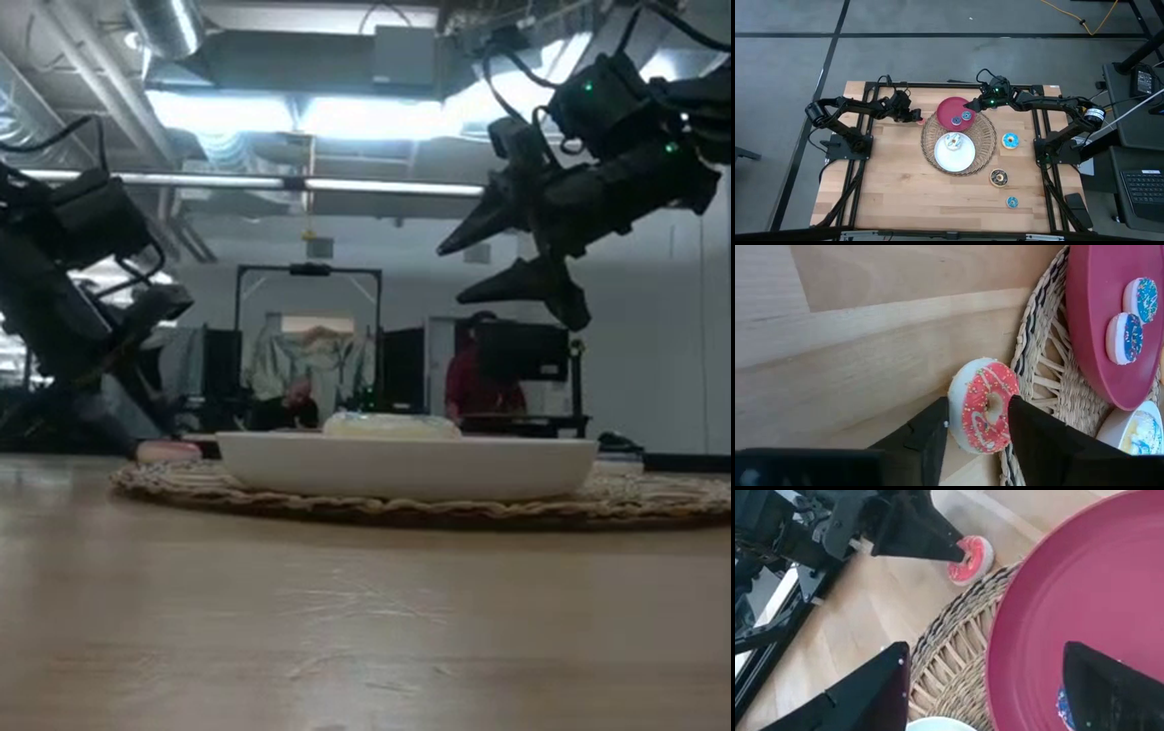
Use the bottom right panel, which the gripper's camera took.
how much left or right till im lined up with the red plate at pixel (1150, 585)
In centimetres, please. right by 10.6 cm
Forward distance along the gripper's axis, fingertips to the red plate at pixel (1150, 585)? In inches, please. approximately 5.2 in
